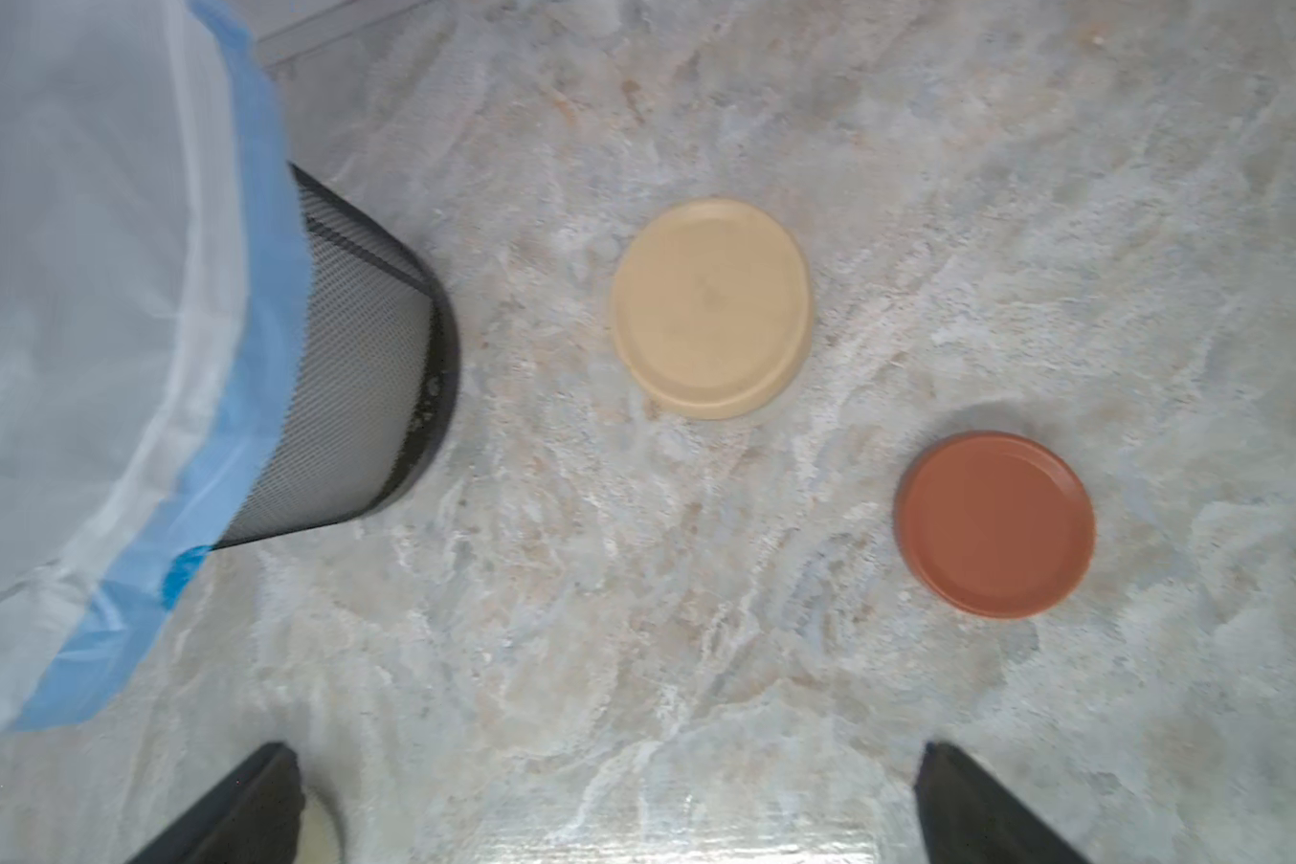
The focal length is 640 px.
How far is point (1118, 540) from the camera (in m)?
0.306
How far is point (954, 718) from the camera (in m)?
0.319
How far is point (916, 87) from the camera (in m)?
0.349
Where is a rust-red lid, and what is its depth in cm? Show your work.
Pixel: (994, 523)
Endpoints: (967, 611), (1021, 436)
Apparent size = sqrt((1021 - 967)^2 + (611 - 436)^2) = 183 px
True size: about 8.2 cm
Depth = focal length * true size / apparent size = 640 * 8.2 / 183 = 28.7 cm
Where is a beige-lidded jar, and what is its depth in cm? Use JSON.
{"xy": [714, 308], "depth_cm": 25.8}
